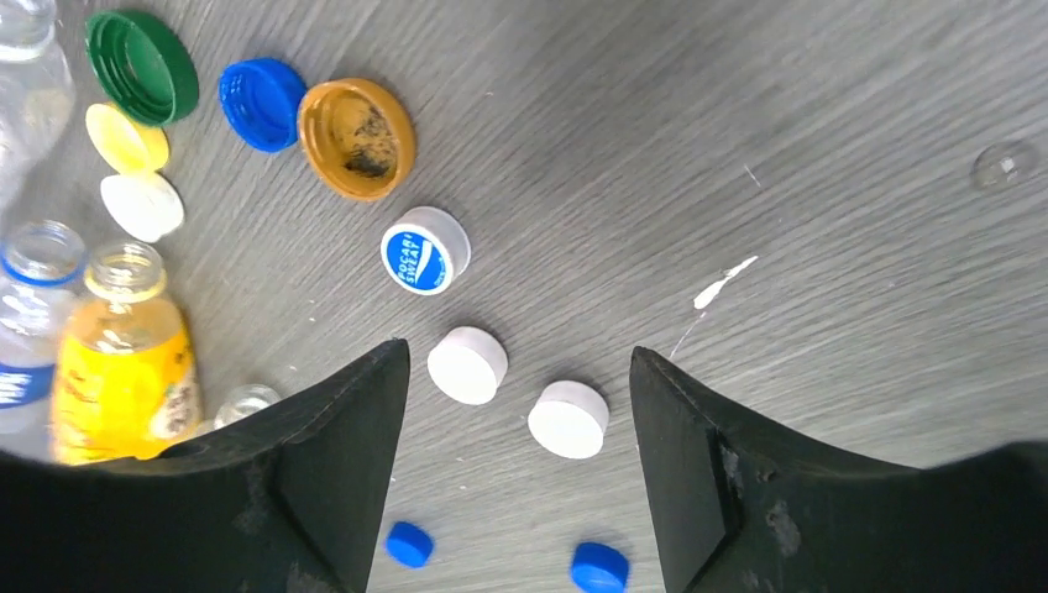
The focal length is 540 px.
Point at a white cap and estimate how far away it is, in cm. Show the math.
Location: (467, 361)
Endpoints: (435, 347), (501, 382)
Span in pixels = sqrt((501 - 435)**2 + (382 - 347)**2) = 75 px
Physical span ~ 3.0 cm
Distance from the camera = focal length * physical span / span in pixels = 540 * 3.0 / 75 = 21.6 cm
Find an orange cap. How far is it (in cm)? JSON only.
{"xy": [355, 122], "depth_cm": 18.7}
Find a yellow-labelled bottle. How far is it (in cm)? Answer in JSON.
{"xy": [125, 413], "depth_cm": 27.7}
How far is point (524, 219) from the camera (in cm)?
18.6
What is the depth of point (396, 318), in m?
0.236
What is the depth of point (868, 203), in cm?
14.5
